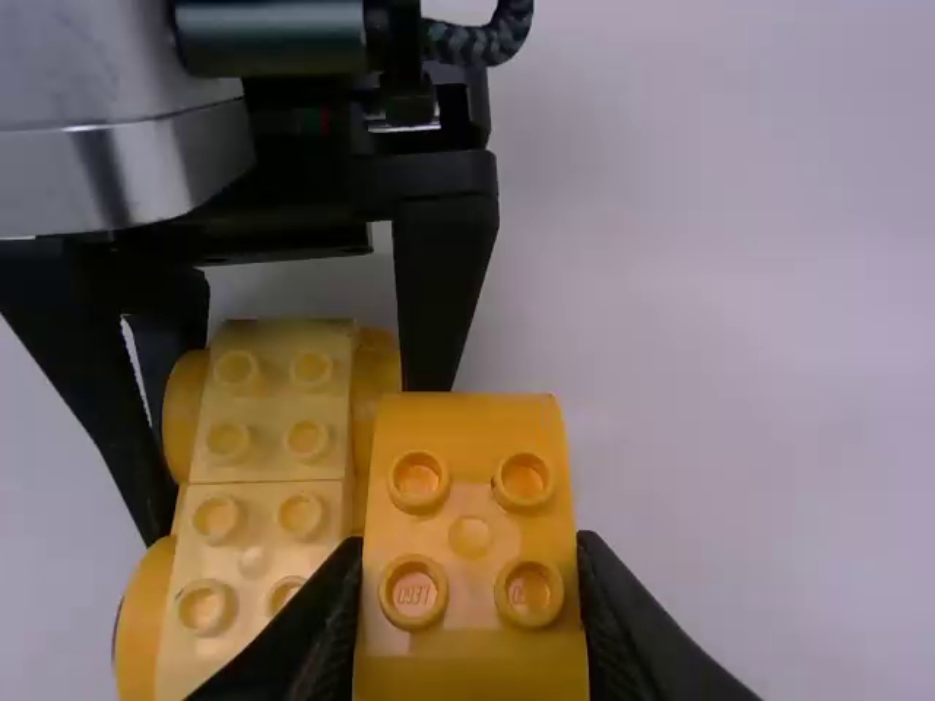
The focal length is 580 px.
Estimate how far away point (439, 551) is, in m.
0.085
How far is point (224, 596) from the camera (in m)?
0.096
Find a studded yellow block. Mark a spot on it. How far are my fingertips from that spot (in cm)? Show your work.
Where the fingertips would meet: at (473, 567), depth ≈ 9.5 cm
Studded yellow block: at (469, 595), depth ≈ 8.2 cm
Ahead = object depth - fingertip depth = 8.2 - 9.5 = -1.3 cm
Right of the fingertips ≈ -0.1 cm
Down from the fingertips ≈ -0.1 cm
Distance = sqrt(ahead^2 + right^2 + down^2) = sqrt((-1.3)^2 + (-0.1)^2 + (-0.1)^2) = 1.3 cm
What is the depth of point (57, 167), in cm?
5.7
